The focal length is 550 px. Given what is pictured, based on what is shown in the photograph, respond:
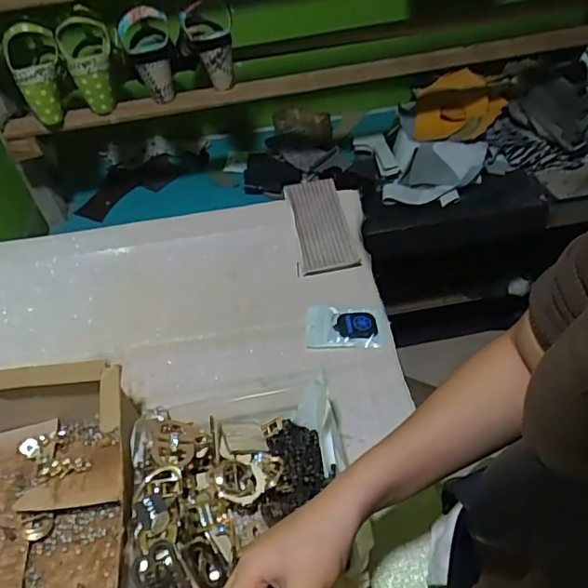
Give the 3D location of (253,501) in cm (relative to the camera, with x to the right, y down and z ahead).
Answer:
(-3.8, 19.5, 51.3)

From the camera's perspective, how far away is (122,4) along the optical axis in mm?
781

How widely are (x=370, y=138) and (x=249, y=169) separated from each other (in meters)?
0.253

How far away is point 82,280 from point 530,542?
0.651m

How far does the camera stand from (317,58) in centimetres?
99.3

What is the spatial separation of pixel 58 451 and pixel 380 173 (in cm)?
70.3

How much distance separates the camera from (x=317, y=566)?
1.165 ft

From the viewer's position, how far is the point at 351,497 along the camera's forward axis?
1.242 feet

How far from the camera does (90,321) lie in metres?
0.718

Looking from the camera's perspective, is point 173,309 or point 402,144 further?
point 402,144

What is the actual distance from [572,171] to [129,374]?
0.848 meters

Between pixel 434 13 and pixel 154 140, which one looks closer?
pixel 434 13

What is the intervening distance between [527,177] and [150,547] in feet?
2.902

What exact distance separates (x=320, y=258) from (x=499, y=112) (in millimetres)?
508

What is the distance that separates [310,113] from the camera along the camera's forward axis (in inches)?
45.97

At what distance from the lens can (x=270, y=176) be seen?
1058mm

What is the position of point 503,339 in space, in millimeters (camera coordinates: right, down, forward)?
(166, 36, 432)

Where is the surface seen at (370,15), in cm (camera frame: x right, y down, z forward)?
(14.1, -51.0, 100.2)

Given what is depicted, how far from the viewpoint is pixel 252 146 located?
122.3 cm

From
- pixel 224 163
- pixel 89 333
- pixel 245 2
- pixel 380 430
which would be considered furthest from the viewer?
pixel 224 163

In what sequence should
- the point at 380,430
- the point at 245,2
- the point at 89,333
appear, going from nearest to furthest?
1. the point at 380,430
2. the point at 89,333
3. the point at 245,2

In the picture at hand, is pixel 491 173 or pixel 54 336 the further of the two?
pixel 491 173

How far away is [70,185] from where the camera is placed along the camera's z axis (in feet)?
3.938
